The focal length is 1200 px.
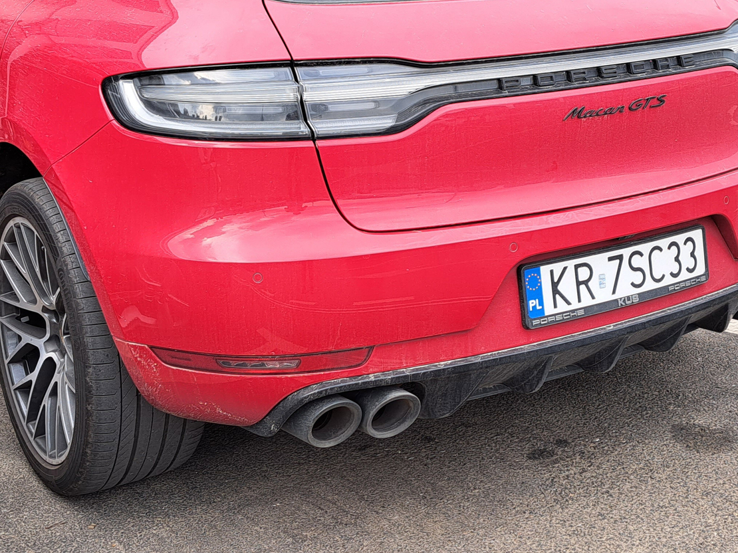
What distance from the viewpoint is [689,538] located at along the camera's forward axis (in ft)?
8.54

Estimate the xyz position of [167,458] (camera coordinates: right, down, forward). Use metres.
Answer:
(-0.45, 0.40, 2.74)

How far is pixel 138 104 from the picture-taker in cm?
227

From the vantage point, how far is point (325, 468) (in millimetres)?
2969

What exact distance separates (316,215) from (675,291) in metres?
0.86

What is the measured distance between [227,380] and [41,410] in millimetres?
748

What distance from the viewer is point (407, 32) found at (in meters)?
2.26

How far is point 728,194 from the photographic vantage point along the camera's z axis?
104 inches

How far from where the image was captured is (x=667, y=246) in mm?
2563

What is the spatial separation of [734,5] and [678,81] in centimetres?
39

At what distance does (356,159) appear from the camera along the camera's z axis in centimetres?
221

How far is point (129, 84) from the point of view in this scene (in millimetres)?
2292

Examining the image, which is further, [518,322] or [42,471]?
[42,471]

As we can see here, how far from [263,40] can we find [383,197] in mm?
364

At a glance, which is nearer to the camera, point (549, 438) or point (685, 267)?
point (685, 267)

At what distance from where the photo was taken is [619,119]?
2459 millimetres

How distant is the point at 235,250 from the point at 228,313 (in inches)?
4.7

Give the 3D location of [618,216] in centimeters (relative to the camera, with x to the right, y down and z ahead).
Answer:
(51, -12, 245)

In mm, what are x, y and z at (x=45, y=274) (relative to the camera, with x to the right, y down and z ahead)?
(-717, -7, 2713)

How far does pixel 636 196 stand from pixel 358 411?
737 mm
